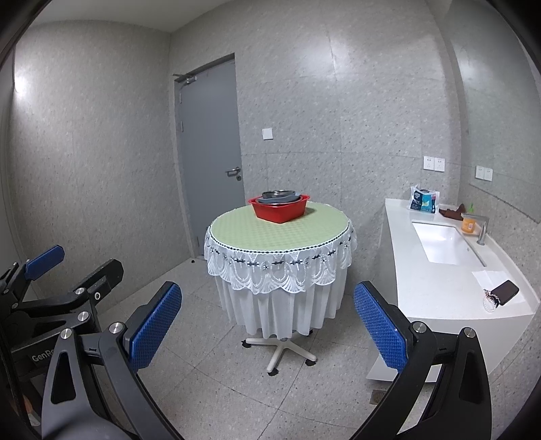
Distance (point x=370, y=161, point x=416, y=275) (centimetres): 93.6
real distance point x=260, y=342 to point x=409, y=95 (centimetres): 188.2
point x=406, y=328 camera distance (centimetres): 7.5
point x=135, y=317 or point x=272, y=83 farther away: point x=272, y=83
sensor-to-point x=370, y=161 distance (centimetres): 125.9
